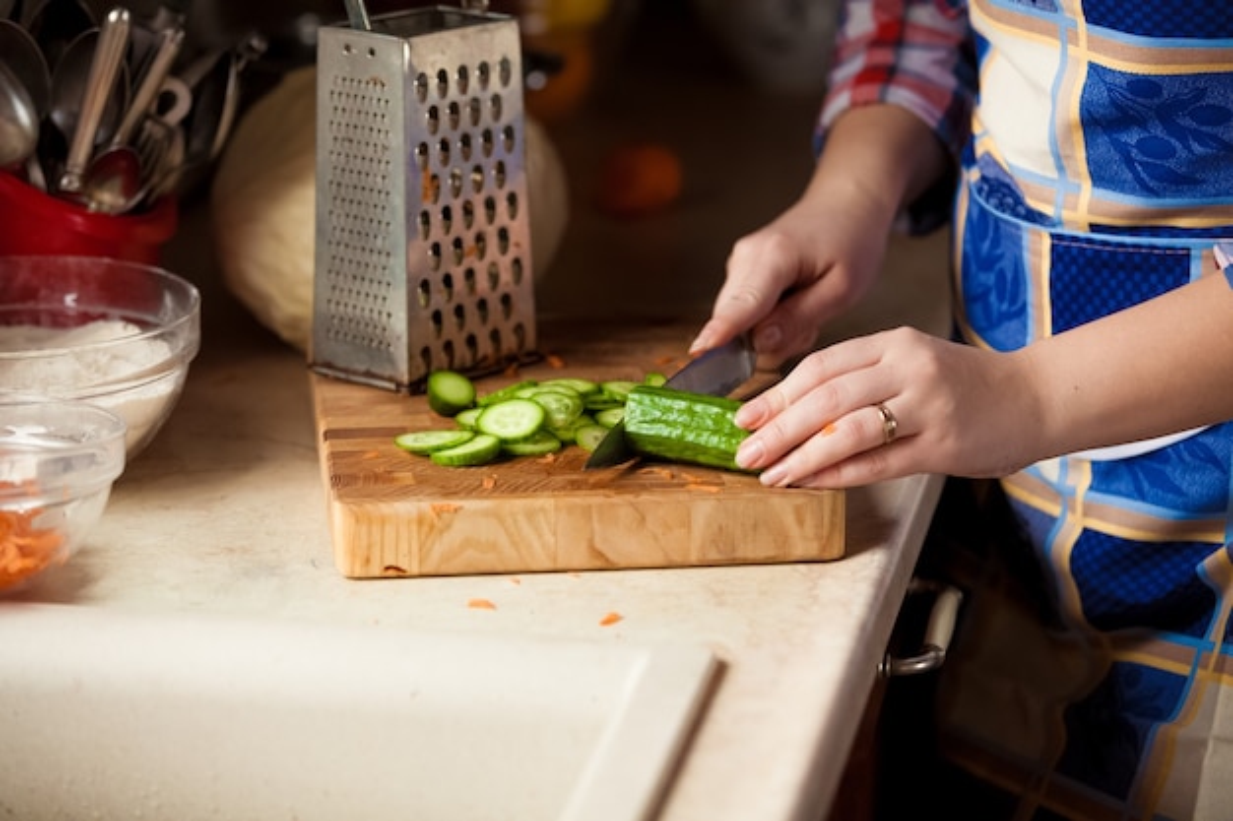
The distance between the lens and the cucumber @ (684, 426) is 1.44 m.
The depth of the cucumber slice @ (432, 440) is 1.48 m.
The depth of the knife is 1.55 m.
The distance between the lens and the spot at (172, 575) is 1.42 m.
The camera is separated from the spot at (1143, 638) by 1.57 m.
